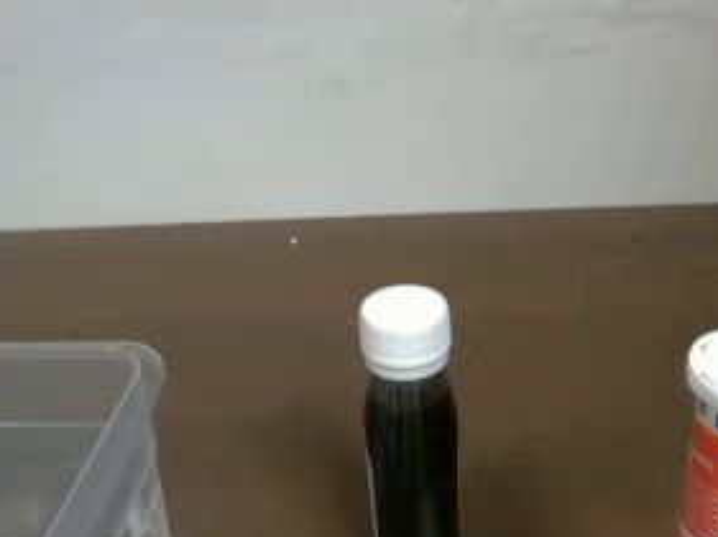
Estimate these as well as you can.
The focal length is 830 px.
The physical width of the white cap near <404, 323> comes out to 0.029 meters.
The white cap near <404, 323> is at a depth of 0.267 meters.
